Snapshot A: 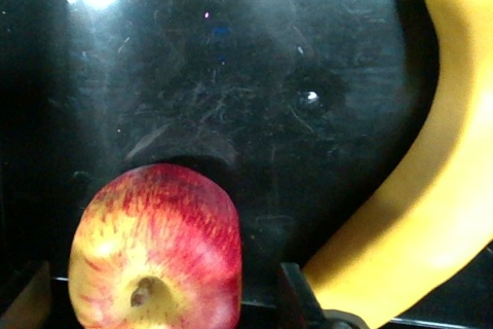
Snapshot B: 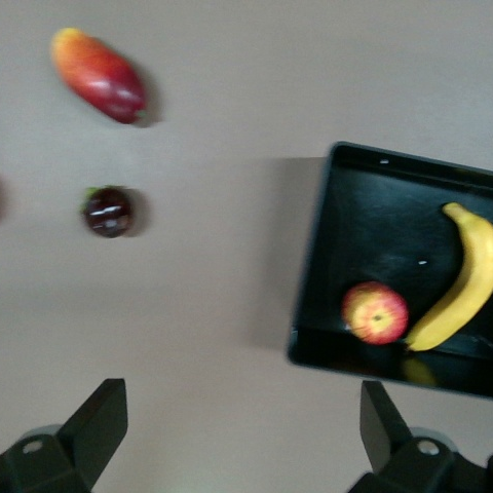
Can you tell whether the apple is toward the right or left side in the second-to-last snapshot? left
